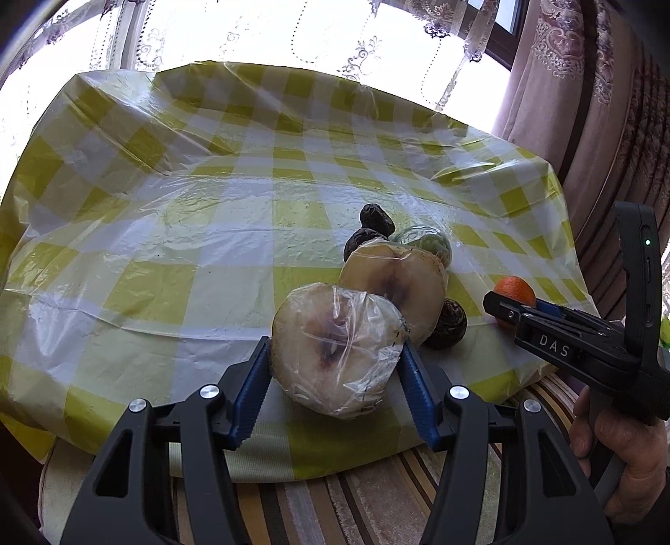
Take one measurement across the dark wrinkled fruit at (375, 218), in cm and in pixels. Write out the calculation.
True span ≈ 3.6 cm
Edges: (360, 212), (395, 226)
Span in the image = √((395 − 360)² + (226 − 212)²) = 38 px
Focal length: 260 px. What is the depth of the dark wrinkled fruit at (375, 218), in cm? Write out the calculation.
Distance from the camera = focal length × true span / span in the image = 260 × 3.6 / 38 = 24.6 cm
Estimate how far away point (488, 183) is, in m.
0.453
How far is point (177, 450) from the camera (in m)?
0.076
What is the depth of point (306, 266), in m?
0.196
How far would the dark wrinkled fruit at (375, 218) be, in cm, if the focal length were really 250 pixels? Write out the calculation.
Distance from the camera = focal length × true span / span in the image = 250 × 3.6 / 38 = 23.7 cm
